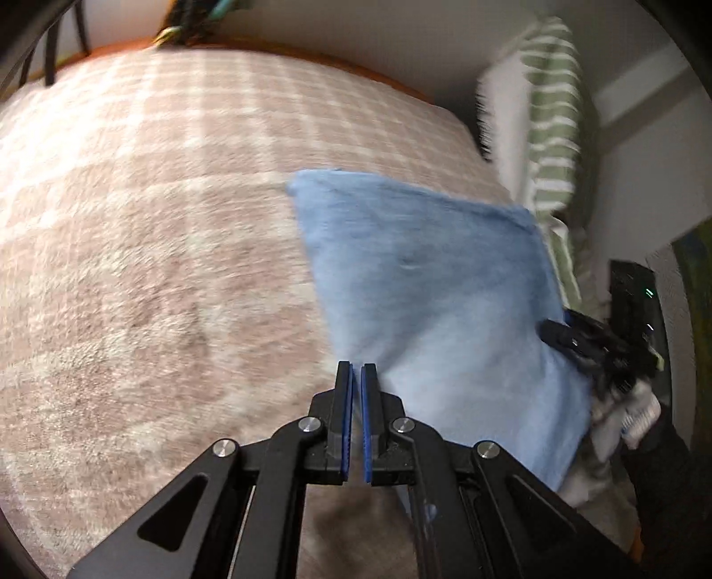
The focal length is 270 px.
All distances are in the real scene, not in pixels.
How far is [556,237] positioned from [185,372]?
0.608m

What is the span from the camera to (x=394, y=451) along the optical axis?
7.1 cm

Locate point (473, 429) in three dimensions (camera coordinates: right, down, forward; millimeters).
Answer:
(73, 80, 146)

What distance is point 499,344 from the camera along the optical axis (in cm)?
17.9

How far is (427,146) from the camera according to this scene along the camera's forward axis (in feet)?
1.044

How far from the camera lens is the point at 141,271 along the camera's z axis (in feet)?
0.337

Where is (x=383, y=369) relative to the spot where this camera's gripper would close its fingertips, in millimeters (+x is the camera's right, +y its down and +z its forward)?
(15, 2, 10)

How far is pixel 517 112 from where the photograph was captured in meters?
0.393

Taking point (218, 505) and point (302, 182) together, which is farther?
point (302, 182)

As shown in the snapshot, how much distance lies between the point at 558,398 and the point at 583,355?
0.055 metres

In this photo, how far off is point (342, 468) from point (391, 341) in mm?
89

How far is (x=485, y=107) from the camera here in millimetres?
434

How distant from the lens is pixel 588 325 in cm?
17.2

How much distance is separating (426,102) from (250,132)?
1.483 feet

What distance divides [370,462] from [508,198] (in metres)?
0.521

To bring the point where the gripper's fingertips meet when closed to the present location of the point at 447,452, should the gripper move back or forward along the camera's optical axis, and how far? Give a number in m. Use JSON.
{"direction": "back", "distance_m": 0.066}

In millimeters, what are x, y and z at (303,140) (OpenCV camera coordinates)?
(-42, -130, 194)

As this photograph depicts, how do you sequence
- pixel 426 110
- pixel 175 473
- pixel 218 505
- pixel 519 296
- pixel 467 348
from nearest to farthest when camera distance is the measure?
pixel 218 505
pixel 175 473
pixel 467 348
pixel 519 296
pixel 426 110

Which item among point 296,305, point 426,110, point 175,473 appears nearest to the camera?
point 175,473

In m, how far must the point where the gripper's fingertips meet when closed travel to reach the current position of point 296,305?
0.046

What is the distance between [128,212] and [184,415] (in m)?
0.109

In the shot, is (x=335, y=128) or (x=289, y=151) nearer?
(x=289, y=151)

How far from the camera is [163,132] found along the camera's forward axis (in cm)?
12.8

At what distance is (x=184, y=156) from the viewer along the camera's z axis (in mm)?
133

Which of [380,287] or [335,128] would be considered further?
[335,128]

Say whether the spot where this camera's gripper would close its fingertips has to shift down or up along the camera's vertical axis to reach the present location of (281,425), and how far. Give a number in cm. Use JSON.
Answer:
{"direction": "down", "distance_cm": 2.3}

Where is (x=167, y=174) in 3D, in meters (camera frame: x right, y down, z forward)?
(-0.112, -0.075, 0.123)
